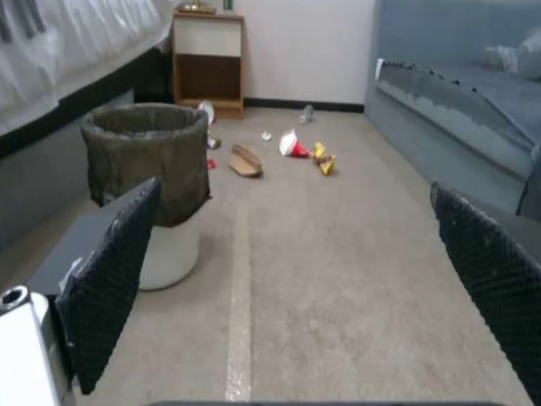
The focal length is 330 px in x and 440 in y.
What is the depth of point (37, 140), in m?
0.81
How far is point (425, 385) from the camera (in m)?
0.51
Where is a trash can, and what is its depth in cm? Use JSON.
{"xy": [138, 142], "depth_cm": 55.9}
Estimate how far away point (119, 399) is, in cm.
47.2
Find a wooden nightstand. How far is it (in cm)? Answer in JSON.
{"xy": [207, 40], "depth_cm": 169.9}
